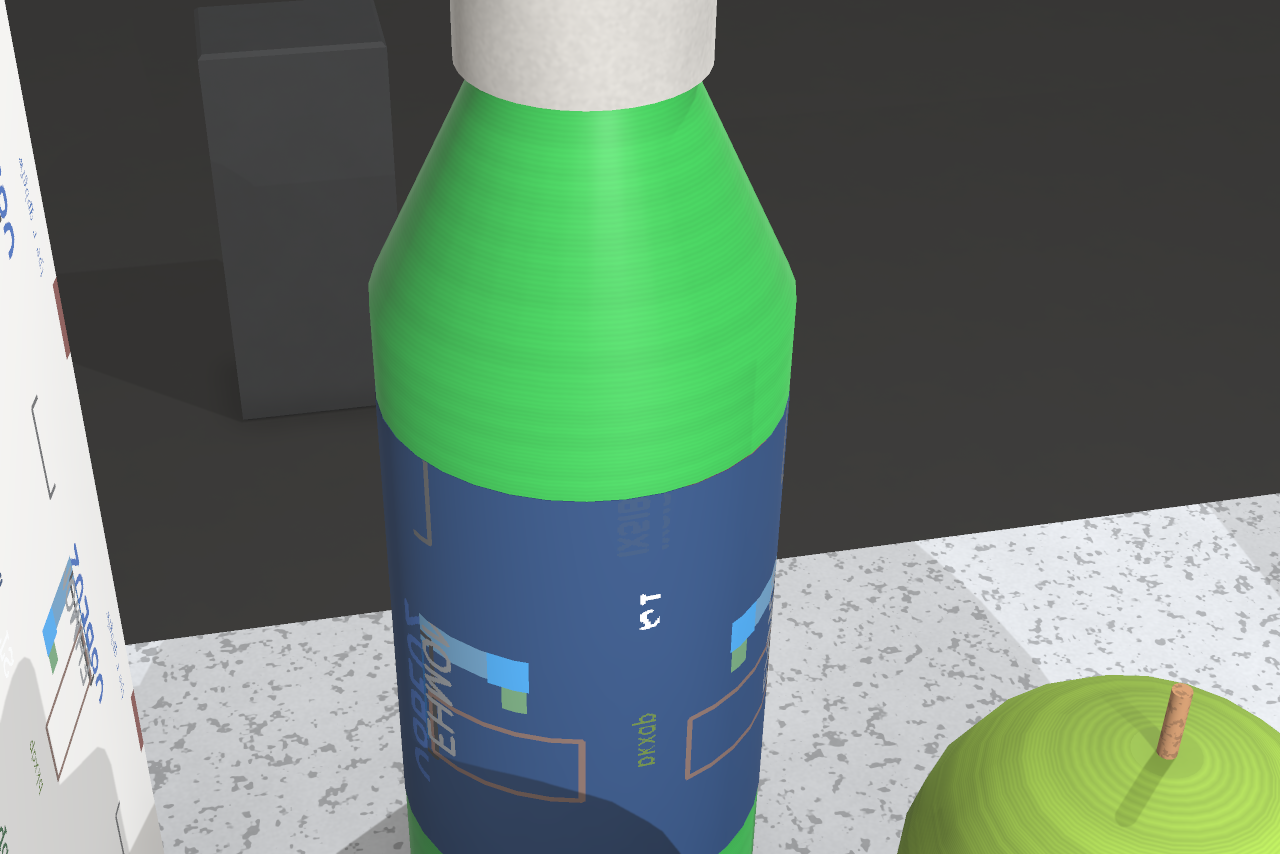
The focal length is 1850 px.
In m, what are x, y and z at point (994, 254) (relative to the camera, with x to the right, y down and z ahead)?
(0.413, -0.201, 2.153)

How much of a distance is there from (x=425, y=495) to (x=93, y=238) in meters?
2.026

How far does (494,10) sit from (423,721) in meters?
0.101

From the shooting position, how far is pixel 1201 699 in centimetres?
23.5

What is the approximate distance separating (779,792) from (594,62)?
14.3 cm

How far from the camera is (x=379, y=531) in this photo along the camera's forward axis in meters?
1.706

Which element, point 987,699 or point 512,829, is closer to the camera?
point 512,829

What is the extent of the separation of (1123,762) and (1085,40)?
259.0 cm

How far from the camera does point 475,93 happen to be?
0.208 m

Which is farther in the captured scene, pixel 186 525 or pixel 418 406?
pixel 186 525

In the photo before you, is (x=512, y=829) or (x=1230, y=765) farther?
(x=512, y=829)

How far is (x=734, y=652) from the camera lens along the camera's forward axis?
24.1 centimetres

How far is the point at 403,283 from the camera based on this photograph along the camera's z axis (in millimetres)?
216

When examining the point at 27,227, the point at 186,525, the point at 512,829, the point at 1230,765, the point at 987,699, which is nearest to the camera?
the point at 27,227

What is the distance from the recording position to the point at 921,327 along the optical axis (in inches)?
79.43

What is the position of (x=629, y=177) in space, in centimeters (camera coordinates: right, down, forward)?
(-0.1, -2.8, 20.4)

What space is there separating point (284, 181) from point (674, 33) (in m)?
1.555

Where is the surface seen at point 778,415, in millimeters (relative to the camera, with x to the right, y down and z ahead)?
(17, -1, 228)

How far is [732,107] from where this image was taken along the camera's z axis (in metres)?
2.465

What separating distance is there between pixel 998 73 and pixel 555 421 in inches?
97.11

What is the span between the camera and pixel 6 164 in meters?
0.195

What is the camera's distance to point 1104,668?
322 mm

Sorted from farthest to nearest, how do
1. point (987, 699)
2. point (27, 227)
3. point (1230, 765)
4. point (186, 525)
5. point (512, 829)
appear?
1. point (186, 525)
2. point (987, 699)
3. point (512, 829)
4. point (1230, 765)
5. point (27, 227)
